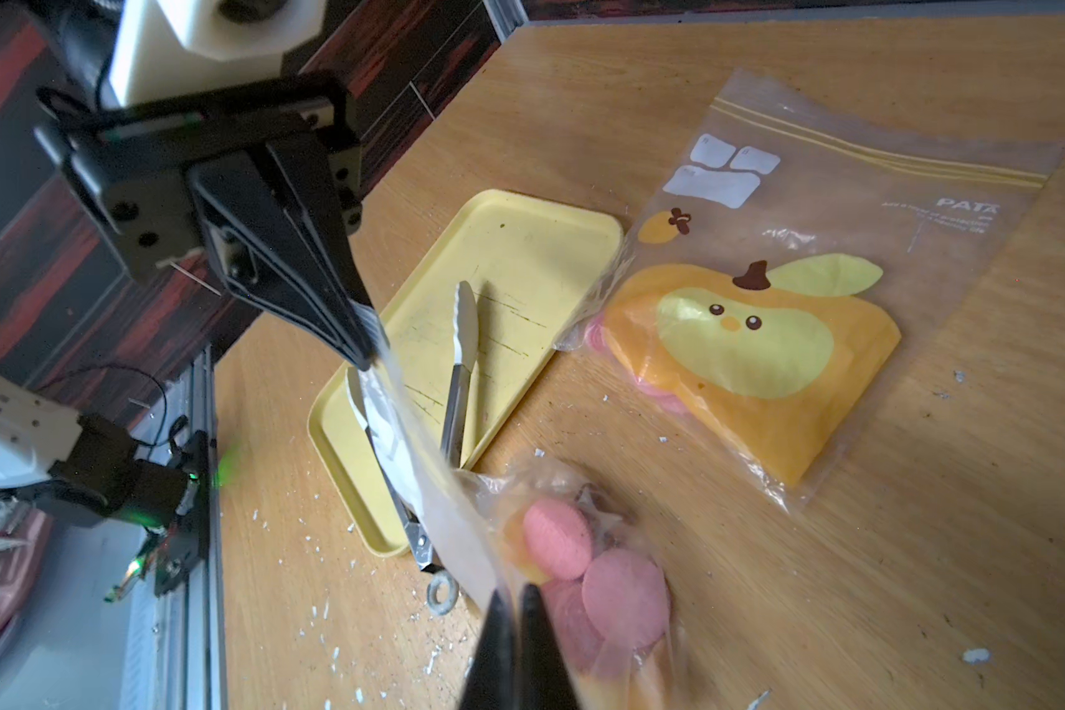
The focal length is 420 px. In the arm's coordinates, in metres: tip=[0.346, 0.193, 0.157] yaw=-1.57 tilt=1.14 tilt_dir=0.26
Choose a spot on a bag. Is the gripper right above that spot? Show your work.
Bag: at (820, 231)
Where the gripper would land: (647, 645)
Gap right in the picture ≈ 0.133 m
Gap up in the picture ≈ 0.192 m
Picture right, in the arm's axes = (cos(yaw), sin(yaw)) = (cos(-1.57), sin(-1.57)) = (0.001, -1.000)
Picture up, in the arm's axes = (-sin(yaw), cos(yaw)) = (1.000, 0.001)
Move = gap right × picture right + gap up × picture up = 0.133 × (0.001, -1.000) + 0.192 × (1.000, 0.001) = (0.192, -0.133) m
Goal = tip + move = (0.346, 0.193) + (0.192, -0.133) = (0.538, 0.060) m
Length of the move = √(0.192² + (-0.133)²) = 0.234 m
Lined up (within 0.02 m)? 0.234 ≥ 0.02, so no
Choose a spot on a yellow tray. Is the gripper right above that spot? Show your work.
Yellow tray: at (529, 250)
Where the gripper would land: (647, 645)
Gap right in the picture ≈ -0.059 m
Gap up in the picture ≈ 0.292 m
Picture right, in the arm's axes = (cos(yaw), sin(yaw)) = (cos(-1.57), sin(-1.57)) = (0.001, -1.000)
Picture up, in the arm's axes = (-sin(yaw), cos(yaw)) = (1.000, 0.001)
Move = gap right × picture right + gap up × picture up = -0.059 × (0.001, -1.000) + 0.292 × (1.000, 0.001) = (0.292, 0.059) m
Goal = tip + move = (0.346, 0.193) + (0.292, 0.059) = (0.638, 0.252) m
Length of the move = √(0.292² + 0.059²) = 0.298 m
Lined up (within 0.02 m)? 0.298 ≥ 0.02, so no
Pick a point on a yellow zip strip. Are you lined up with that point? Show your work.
Yellow zip strip: at (870, 159)
Where the gripper would land: (647, 645)
Gap right in the picture ≈ 0.173 m
Gap up in the picture ≈ 0.231 m
Picture right, in the arm's axes = (cos(yaw), sin(yaw)) = (cos(-1.57), sin(-1.57)) = (0.001, -1.000)
Picture up, in the arm's axes = (-sin(yaw), cos(yaw)) = (1.000, 0.001)
Move = gap right × picture right + gap up × picture up = 0.173 × (0.001, -1.000) + 0.231 × (1.000, 0.001) = (0.231, -0.173) m
Goal = tip + move = (0.346, 0.193) + (0.231, -0.173) = (0.577, 0.020) m
Length of the move = √(0.231² + (-0.173)²) = 0.289 m
Lined up (within 0.02 m)? 0.289 ≥ 0.02, so no
